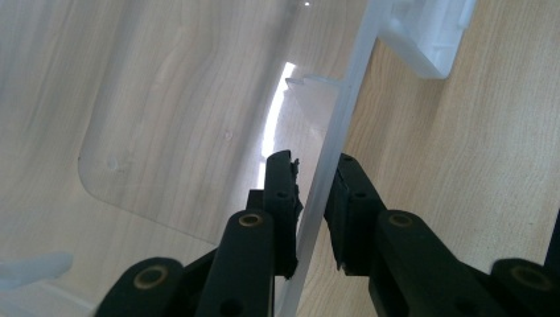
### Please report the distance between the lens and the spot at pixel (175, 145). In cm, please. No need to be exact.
Around 20 cm

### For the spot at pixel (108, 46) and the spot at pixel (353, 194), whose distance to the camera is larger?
The spot at pixel (108, 46)

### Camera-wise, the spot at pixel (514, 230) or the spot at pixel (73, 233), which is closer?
The spot at pixel (514, 230)

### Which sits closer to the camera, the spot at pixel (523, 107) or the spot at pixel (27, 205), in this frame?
The spot at pixel (523, 107)

